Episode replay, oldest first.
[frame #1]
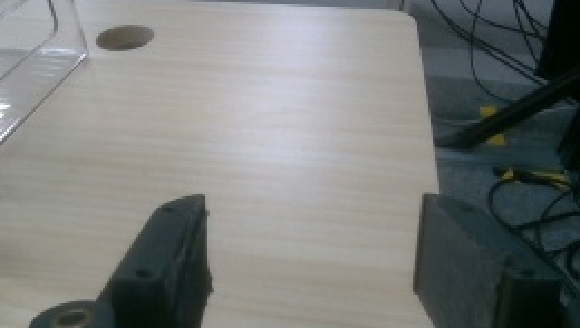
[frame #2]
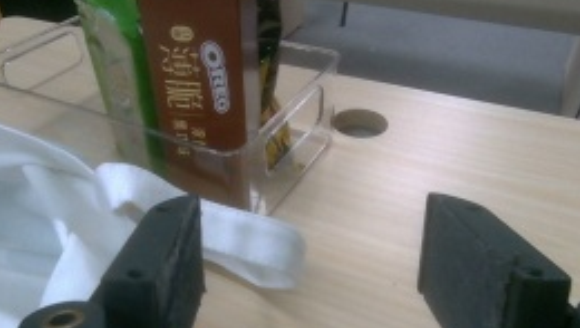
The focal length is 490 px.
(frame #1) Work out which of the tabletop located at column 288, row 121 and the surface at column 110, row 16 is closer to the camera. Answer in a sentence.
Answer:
Checking the tabletop located at column 288, row 121 against the surface at column 110, row 16, the one with less depth is the tabletop located at column 288, row 121.
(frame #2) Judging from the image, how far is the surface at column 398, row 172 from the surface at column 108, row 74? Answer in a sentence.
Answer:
The estimated distance from the surface at column 108, row 74 to the surface at column 398, row 172 is 22.7 centimetres.
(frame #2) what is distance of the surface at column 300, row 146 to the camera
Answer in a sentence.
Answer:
The distance between the lens and the surface at column 300, row 146 is 38.1 centimetres.
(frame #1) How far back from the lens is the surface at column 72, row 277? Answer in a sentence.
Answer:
Relative to the camera, the surface at column 72, row 277 sits at a depth of 23.0 centimetres.
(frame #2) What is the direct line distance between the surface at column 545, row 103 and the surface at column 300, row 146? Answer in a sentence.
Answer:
The direct distance between the surface at column 545, row 103 and the surface at column 300, row 146 works out to 160.1 centimetres.
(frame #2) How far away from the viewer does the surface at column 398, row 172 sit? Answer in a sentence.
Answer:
Measured from the camera, the surface at column 398, row 172 is 38.5 centimetres away.
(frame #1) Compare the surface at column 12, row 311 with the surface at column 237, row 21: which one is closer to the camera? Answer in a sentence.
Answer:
Between the surface at column 12, row 311 and the surface at column 237, row 21, the lens is nearest to the surface at column 12, row 311.
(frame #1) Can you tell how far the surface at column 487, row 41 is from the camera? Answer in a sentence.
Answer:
The surface at column 487, row 41 is at a depth of 177.2 centimetres.
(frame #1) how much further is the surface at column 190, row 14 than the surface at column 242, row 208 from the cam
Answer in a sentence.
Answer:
The range offset of the surface at column 190, row 14 beyond the surface at column 242, row 208 is 19.3 centimetres.
